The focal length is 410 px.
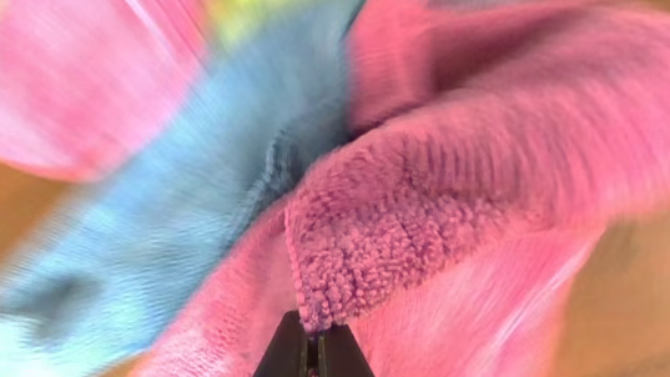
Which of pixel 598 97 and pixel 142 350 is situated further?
pixel 142 350

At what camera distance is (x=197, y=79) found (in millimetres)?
189

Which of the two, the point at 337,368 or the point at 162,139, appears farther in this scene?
the point at 162,139

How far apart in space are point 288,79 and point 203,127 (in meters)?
0.047

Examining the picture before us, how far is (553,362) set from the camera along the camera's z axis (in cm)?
18.7

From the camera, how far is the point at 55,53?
7.14 inches

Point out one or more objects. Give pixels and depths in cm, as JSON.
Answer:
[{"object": "blue cloth", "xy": [192, 175], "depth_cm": 19.1}]

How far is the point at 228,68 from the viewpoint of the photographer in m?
0.187

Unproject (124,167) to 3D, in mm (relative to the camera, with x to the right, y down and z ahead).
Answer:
(-106, -10, 195)

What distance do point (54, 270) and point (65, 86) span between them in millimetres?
91

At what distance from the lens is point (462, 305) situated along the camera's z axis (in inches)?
7.04

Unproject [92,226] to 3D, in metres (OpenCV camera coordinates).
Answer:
(-0.121, 0.019, 0.193)

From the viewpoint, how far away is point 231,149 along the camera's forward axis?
0.189 meters

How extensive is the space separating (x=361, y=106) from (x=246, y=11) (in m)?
0.070

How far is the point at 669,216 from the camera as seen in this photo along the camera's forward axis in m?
0.192

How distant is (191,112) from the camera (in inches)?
7.51

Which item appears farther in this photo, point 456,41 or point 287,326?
point 456,41
